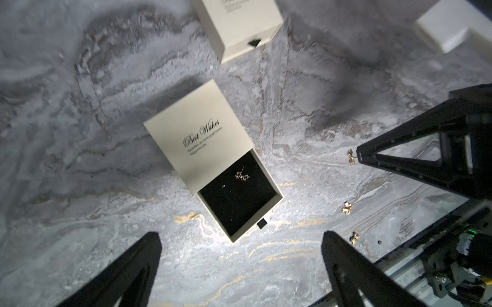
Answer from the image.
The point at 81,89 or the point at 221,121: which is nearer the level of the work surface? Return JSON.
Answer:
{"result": "point at 81,89"}
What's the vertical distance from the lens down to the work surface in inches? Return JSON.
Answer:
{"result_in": 8.3}
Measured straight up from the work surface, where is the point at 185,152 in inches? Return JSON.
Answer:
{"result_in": 1.4}
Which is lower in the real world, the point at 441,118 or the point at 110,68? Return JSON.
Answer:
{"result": "point at 110,68"}
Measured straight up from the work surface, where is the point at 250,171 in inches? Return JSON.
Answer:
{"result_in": 0.8}
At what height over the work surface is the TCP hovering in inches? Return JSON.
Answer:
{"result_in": 4.6}
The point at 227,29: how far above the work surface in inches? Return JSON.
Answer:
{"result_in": 1.4}
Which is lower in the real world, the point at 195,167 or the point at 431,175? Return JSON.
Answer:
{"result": "point at 195,167"}
